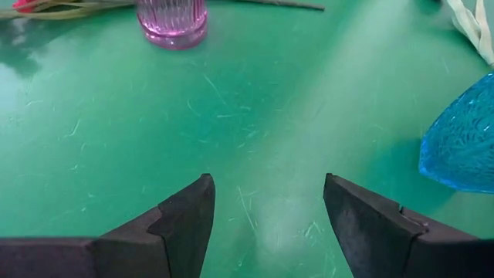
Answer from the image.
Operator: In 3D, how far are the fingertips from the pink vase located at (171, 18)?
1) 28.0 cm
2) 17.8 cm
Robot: 2
